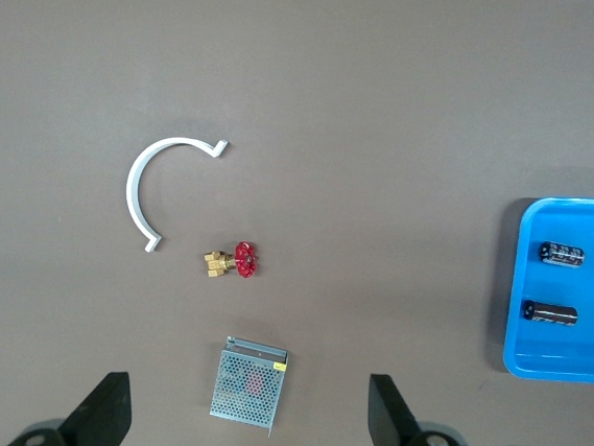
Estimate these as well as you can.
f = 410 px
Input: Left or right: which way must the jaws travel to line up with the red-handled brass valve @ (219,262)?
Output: Left, judging by the image.
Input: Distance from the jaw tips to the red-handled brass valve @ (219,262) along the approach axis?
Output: Around 17.1in forward.
